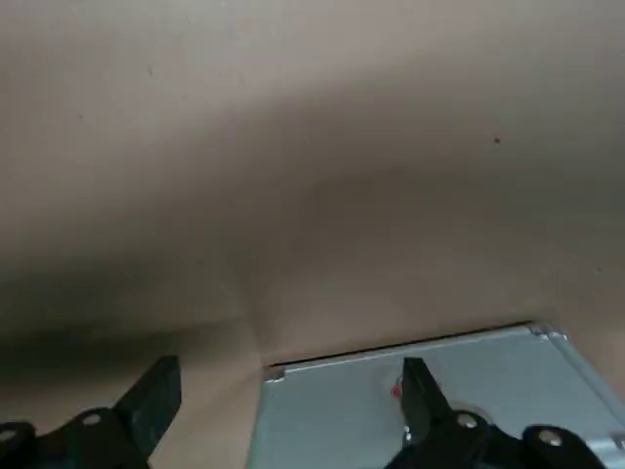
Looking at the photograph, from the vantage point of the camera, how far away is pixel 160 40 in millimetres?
230

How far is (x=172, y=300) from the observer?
311 mm

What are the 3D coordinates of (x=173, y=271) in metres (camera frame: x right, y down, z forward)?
(-0.112, 0.025, 0.299)

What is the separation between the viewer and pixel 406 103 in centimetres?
24.4

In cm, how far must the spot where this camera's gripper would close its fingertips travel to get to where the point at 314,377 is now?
16.6

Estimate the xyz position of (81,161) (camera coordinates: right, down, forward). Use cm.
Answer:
(-16.3, -5.5, 26.3)

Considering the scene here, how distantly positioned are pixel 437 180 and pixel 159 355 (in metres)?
0.277

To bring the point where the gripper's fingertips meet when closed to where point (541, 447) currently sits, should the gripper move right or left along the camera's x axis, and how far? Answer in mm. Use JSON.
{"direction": "right", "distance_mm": 60}

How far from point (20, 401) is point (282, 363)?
0.858 ft

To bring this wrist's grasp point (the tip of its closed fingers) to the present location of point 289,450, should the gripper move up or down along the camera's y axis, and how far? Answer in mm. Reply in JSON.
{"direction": "down", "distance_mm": 92}

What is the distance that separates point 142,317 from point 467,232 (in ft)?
0.892

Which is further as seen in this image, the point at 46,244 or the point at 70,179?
the point at 46,244

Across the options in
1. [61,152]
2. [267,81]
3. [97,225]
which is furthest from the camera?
[97,225]

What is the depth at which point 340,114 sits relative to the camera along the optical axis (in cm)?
24.8

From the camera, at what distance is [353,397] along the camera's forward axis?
0.283 metres

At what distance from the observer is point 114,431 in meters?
0.092

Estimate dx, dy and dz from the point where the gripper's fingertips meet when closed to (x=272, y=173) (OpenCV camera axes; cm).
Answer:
(-2.1, -9.7, 10.9)

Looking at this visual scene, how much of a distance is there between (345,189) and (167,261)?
14.9cm

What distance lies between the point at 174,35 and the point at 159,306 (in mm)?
203

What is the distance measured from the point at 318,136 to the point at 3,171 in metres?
0.225

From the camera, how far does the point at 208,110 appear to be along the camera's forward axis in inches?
9.74

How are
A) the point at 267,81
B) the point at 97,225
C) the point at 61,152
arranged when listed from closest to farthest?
the point at 267,81 → the point at 61,152 → the point at 97,225

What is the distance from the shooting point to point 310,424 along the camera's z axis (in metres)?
0.270

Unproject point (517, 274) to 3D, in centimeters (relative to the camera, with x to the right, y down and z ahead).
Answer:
(16.0, 2.7, 29.6)

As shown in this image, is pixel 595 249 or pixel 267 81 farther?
pixel 595 249

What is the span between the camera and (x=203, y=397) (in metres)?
0.357

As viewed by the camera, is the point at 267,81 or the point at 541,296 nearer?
the point at 267,81
